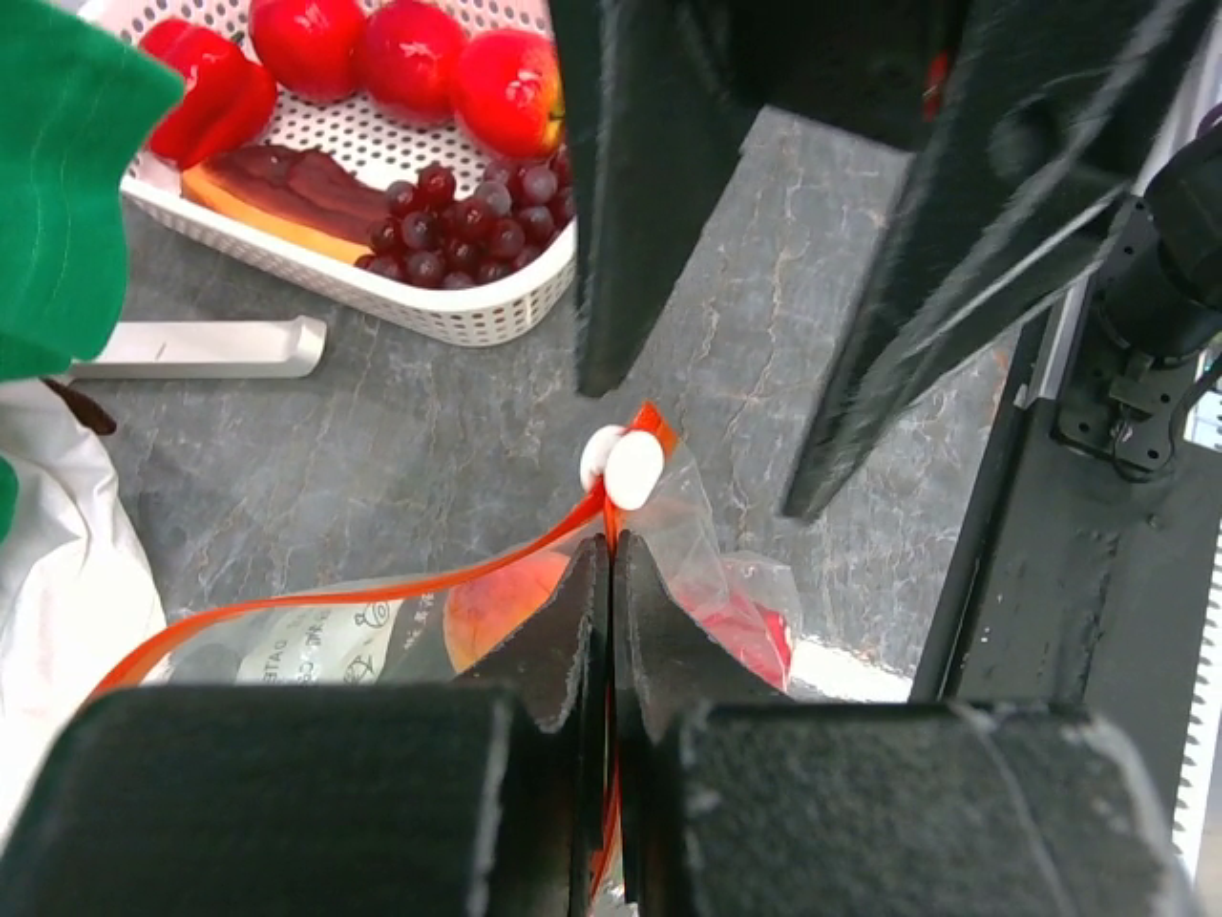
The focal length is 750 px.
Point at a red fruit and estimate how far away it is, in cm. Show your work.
Pixel: (302, 39)
Edges: (256, 51), (352, 51)
Apparent span = 352 - 256 = 96 px
Real span ≈ 6.2 cm
Distance = focal length × real span / apparent span = 750 × 6.2 / 96 = 48.4 cm
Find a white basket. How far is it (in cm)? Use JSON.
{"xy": [375, 148], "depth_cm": 52.1}
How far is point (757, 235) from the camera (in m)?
0.499
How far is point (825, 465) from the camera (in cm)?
13.6
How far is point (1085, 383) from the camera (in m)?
0.448
